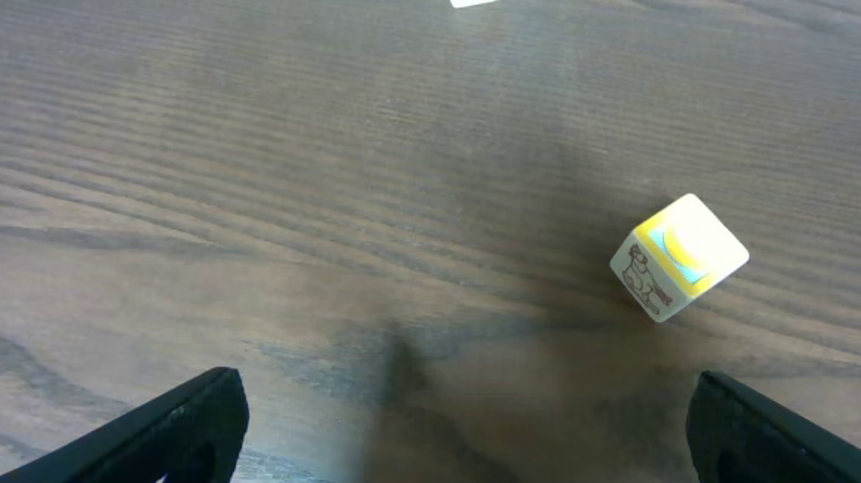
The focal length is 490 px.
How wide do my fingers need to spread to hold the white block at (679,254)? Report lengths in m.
0.040
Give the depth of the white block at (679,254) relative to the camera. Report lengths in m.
0.162
